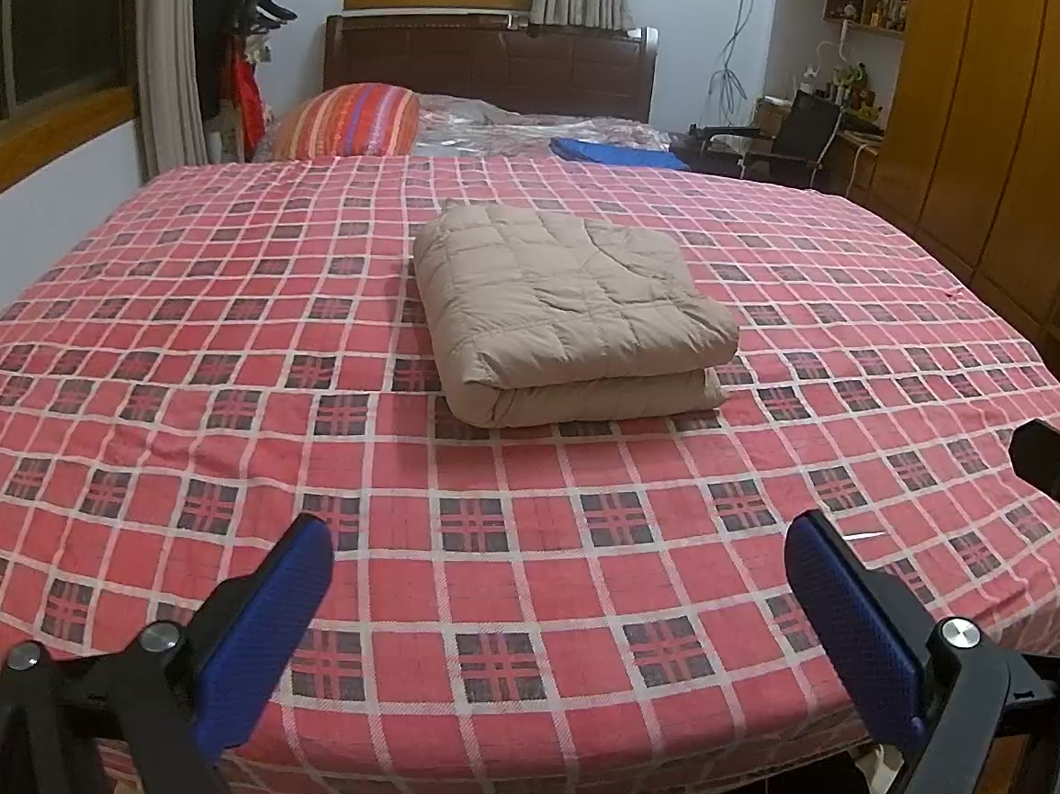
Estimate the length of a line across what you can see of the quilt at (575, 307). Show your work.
Real span ≈ 23.1 cm
Edges: (425, 318), (711, 298)
Apparent span = √((711 - 425)² + (318 - 298)²) = 287 px
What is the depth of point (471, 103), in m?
2.942
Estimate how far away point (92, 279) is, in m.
0.531
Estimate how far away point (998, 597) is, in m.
0.311
